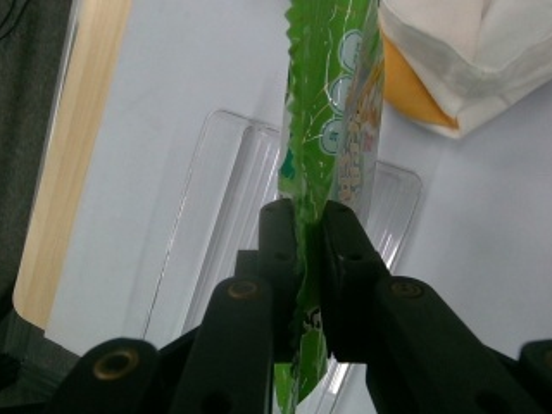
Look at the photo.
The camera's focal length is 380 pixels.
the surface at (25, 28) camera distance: 1161 millimeters.
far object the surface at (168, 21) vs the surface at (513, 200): The surface at (168, 21).
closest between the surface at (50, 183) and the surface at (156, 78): The surface at (156, 78).
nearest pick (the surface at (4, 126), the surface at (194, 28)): The surface at (194, 28).
